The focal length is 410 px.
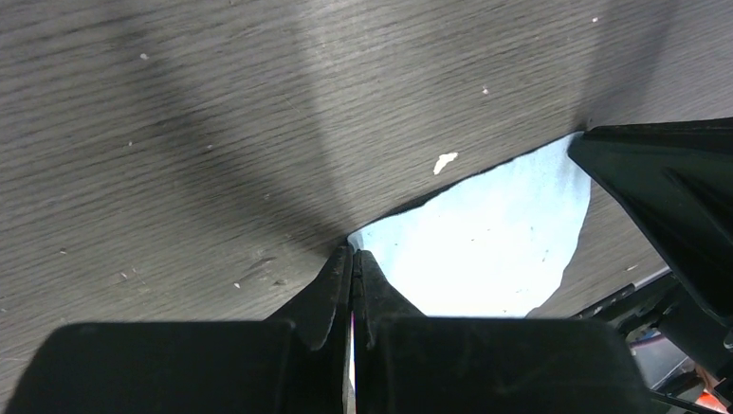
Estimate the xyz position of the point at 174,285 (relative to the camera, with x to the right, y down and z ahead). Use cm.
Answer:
(-5.9, 2.4, 12.5)

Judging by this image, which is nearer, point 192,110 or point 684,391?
point 192,110

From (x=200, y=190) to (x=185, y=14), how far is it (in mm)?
45

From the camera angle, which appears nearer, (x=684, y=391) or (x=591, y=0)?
(x=591, y=0)

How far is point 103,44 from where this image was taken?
8.1 cm

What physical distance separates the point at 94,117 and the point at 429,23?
0.085 metres

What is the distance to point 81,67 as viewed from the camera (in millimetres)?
81

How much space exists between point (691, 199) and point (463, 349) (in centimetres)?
14.6

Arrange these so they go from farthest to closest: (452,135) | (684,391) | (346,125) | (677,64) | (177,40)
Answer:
(684,391)
(677,64)
(452,135)
(346,125)
(177,40)

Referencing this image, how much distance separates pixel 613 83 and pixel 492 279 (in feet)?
0.350

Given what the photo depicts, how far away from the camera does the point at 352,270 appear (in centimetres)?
11.8

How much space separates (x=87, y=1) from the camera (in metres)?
0.076

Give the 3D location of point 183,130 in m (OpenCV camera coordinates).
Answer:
(-0.045, -0.019, 0.098)

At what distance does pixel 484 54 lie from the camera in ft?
0.409

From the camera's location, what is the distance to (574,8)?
5.09 inches

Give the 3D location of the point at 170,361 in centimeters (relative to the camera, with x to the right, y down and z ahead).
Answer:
(-1.5, 1.2, 3.2)

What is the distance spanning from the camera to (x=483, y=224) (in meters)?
0.179

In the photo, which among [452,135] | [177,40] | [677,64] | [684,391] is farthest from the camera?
[684,391]

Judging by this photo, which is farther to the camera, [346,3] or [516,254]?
[516,254]

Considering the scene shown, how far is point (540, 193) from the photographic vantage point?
0.605 feet

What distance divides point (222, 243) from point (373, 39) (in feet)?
0.241

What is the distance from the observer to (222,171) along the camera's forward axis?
0.358 feet
